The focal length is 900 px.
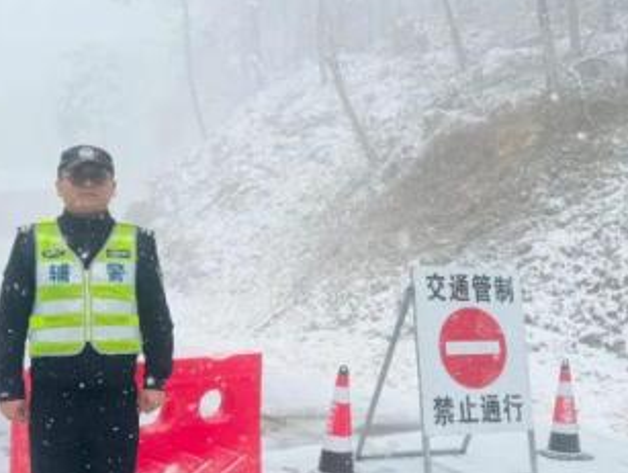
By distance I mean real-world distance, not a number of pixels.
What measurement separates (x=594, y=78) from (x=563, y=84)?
858mm

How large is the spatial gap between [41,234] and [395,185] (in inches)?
643

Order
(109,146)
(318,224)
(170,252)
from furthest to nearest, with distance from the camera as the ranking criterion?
(109,146) > (170,252) > (318,224)

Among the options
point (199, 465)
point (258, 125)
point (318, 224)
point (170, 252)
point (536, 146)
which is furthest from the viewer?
point (258, 125)

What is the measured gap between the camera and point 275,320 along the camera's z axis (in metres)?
17.8

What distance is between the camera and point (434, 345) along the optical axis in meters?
7.06

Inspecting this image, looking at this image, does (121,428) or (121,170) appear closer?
(121,428)

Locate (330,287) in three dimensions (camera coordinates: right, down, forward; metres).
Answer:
(0.33, 1.02, 17.89)

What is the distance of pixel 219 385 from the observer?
6362 millimetres

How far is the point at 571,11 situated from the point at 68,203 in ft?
67.1

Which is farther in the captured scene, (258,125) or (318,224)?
(258,125)

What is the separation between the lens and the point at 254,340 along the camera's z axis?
16737 millimetres

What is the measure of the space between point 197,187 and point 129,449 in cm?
2858

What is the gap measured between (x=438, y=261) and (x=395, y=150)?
745 cm

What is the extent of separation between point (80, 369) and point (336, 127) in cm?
2580

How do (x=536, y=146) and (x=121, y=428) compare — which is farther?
(x=536, y=146)

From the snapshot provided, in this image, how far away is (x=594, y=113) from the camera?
680 inches

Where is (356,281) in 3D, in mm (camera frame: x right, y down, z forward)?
(833, 872, 17407)

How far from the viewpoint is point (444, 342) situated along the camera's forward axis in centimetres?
712

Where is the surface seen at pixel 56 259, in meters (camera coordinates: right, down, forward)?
(-1.23, 0.11, 4.35)

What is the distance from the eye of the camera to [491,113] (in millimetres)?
19673

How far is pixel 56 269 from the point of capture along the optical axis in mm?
4337

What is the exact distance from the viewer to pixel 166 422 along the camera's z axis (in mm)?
6183
